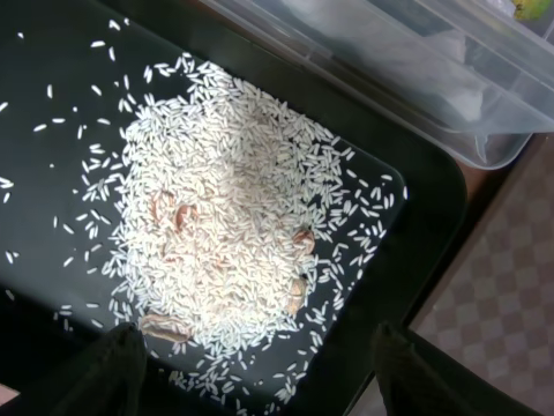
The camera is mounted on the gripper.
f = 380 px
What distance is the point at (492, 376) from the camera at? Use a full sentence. As far as I can tell, the point at (492, 376) is 22.5 centimeters from the camera.
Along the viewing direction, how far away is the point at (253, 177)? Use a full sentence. The distance from the camera to the point at (253, 177) is 19.6 centimeters.
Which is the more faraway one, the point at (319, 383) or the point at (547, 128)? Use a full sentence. Of the point at (319, 383) and the point at (547, 128), the one with the larger depth is the point at (319, 383).
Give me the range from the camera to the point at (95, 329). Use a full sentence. The estimated depth of the point at (95, 329) from the camera is 20.1 centimeters.
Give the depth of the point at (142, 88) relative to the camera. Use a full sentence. Relative to the camera, the point at (142, 88) sits at a depth of 18.7 centimeters.
